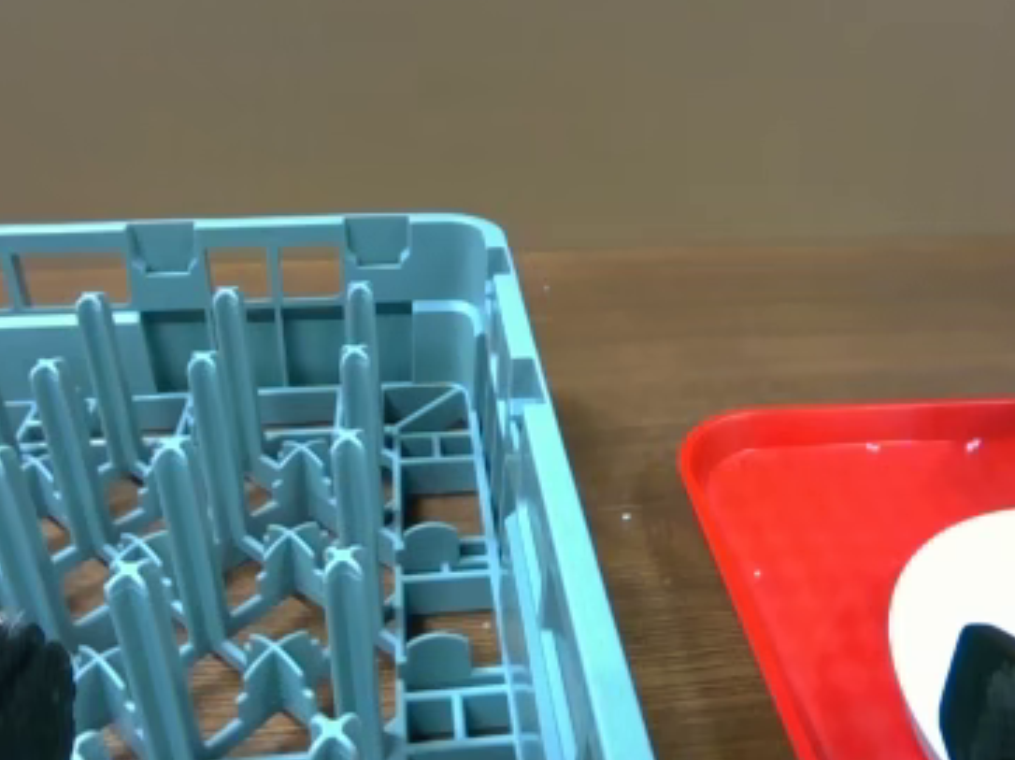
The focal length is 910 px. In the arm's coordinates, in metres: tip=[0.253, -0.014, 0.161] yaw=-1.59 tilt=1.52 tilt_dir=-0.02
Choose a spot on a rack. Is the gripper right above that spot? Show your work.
Rack: at (536, 489)
Spot straight below the gripper: below the picture
Error right in the picture: about 0.008 m
Error up in the picture: about 0.113 m
Picture right, in the arm's axes = (cos(yaw), sin(yaw)) = (cos(-1.59), sin(-1.59)) = (-0.019, -1.000)
Picture up, in the arm's axes = (-sin(yaw), cos(yaw)) = (1.000, -0.019)
Move = error right * picture right + error up * picture up = 0.008 * (-0.019, -1.000) + 0.113 * (1.000, -0.019) = (0.113, -0.010) m
New position = tip + move = (0.253, -0.014) + (0.113, -0.010) = (0.366, -0.024) m
Length of the move = sqrt(0.113^2 + (-0.010)^2) = 0.113 m
Lined up (within 0.02 m)? 0.113 >= 0.02, so no
